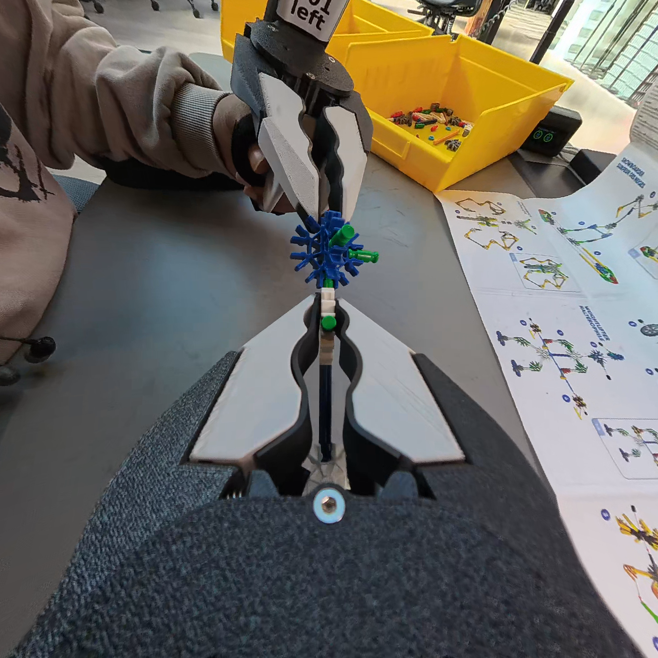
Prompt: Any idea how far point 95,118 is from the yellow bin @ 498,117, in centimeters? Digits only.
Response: 43.2

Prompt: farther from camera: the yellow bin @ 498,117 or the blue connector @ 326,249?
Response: yellow bin

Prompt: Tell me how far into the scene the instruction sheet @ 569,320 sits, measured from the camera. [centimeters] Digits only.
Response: 28.8

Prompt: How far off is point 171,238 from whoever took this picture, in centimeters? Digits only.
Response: 27.5

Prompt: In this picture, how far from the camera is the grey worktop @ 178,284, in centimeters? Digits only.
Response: 24.6

